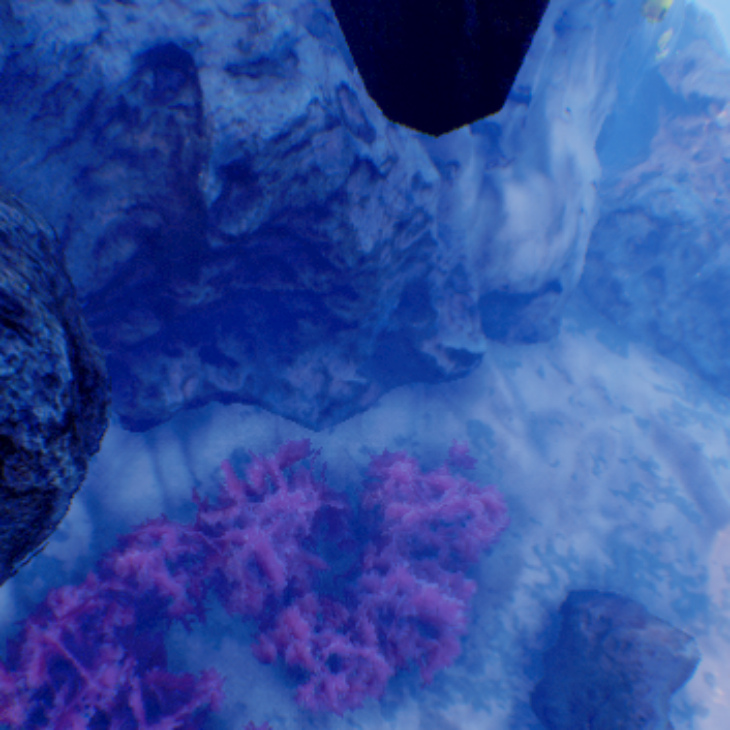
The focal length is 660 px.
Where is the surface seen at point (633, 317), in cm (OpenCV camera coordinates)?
(423, -65, 1101)

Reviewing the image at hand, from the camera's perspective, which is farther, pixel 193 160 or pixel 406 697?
pixel 406 697

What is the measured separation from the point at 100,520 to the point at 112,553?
401 mm

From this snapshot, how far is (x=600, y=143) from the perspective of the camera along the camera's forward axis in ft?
44.8

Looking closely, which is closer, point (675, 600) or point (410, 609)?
point (410, 609)

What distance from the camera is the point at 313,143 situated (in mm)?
5588

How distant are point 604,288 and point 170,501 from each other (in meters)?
7.73

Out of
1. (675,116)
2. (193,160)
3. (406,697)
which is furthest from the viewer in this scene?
(675,116)

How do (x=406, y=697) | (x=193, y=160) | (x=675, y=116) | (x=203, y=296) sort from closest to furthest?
(x=193, y=160) → (x=203, y=296) → (x=406, y=697) → (x=675, y=116)

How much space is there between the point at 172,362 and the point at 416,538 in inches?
133

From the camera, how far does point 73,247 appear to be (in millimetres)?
5168

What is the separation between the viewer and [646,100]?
45.3 feet

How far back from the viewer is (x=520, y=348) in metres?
9.98

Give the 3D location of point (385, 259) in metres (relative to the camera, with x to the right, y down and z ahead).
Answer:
(0.18, -0.99, 6.88)

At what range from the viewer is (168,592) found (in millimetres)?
5861

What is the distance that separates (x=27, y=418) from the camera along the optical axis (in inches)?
85.2

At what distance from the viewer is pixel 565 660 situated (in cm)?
686

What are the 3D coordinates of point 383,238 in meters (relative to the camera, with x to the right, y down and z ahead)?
(0.15, -1.13, 6.58)

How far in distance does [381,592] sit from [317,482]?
56.2 inches

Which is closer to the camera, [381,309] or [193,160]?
[193,160]

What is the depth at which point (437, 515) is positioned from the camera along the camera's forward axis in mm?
8167

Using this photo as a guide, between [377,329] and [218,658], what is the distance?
13.3ft

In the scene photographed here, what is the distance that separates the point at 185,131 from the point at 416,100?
8.51 ft
